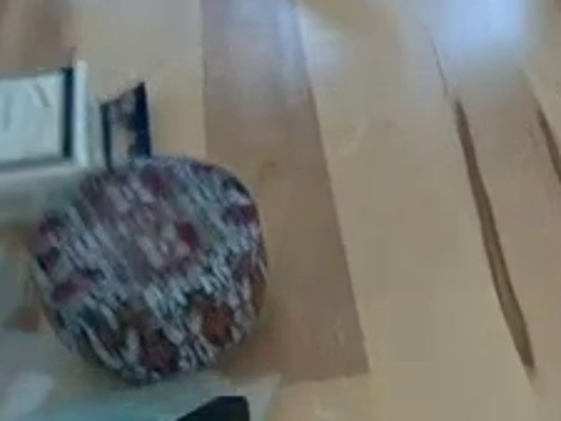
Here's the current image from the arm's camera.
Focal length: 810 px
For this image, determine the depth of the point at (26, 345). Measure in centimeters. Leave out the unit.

25.2

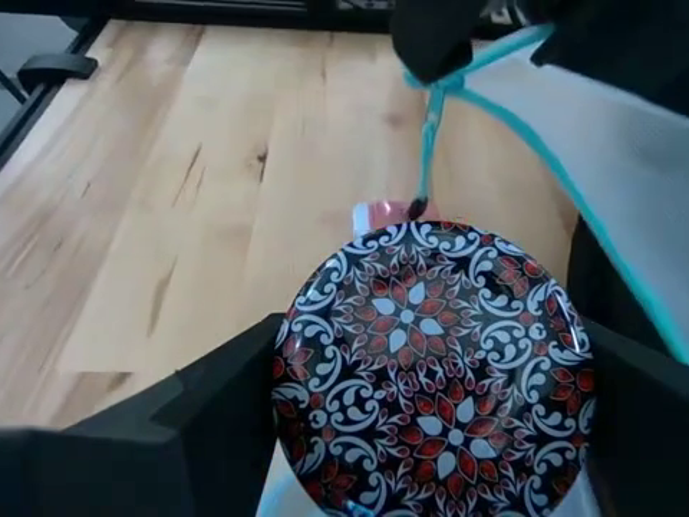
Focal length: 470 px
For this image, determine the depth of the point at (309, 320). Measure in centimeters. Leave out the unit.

8.7

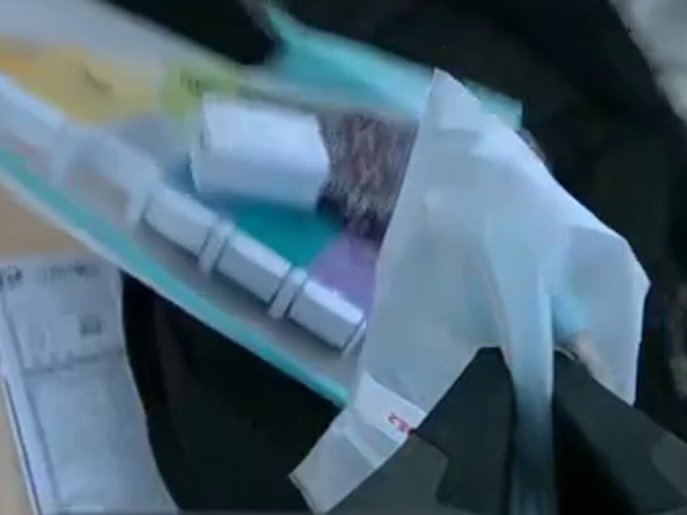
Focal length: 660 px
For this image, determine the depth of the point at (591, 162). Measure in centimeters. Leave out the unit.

39.4

